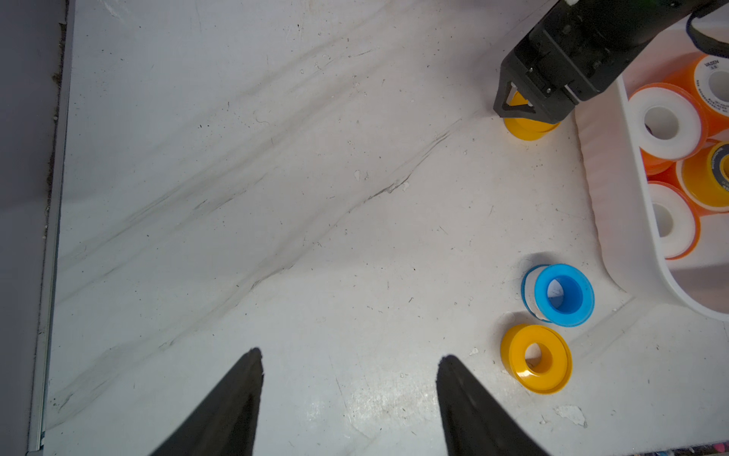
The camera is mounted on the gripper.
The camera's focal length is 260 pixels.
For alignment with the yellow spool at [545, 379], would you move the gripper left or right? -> right
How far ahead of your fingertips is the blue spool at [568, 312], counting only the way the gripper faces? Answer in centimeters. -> ~11.6 centimeters
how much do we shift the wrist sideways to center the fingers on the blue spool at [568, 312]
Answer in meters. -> right 0.196 meters
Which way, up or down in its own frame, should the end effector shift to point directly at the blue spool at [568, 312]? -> down
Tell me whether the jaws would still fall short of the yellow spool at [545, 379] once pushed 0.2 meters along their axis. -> no
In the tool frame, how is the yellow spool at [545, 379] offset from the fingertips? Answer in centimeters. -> right 17.0 centimeters, down 13.4 centimeters, forward 8.5 centimeters
